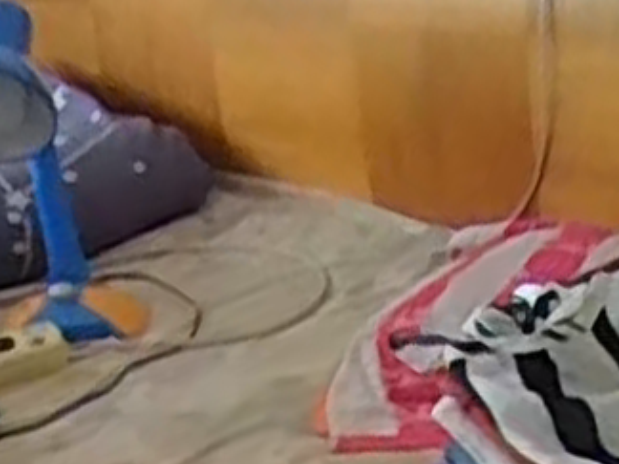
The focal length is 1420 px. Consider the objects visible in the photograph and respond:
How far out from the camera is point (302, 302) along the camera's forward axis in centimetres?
155.2

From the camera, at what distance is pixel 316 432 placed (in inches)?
48.60

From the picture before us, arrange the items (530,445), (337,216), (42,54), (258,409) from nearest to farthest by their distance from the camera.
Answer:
(530,445) < (258,409) < (337,216) < (42,54)

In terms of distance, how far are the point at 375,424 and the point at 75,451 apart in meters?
0.261

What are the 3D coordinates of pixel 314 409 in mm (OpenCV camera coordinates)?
(4, 157, 1252)

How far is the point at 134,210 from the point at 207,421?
579mm

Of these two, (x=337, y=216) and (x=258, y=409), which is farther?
(x=337, y=216)

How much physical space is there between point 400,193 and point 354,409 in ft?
1.795

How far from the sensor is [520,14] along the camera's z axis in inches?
53.89

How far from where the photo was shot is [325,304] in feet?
5.037

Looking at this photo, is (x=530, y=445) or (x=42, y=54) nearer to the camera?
(x=530, y=445)

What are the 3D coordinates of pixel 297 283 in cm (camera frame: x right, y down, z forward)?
(-1.3, 5.7, 155.9)

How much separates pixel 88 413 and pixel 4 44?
1.176ft

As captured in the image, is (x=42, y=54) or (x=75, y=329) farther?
(x=42, y=54)

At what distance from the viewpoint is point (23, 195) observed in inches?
63.89

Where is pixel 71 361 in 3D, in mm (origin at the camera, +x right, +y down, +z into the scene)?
(-234, 129, 1420)

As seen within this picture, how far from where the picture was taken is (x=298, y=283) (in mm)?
1556

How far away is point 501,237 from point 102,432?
44.3 centimetres

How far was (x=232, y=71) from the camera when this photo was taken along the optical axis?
1.757 m

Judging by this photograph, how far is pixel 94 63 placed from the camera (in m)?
2.092

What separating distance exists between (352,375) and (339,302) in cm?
24.4

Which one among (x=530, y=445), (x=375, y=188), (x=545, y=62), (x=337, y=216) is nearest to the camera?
(x=530, y=445)

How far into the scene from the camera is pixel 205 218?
1768 millimetres
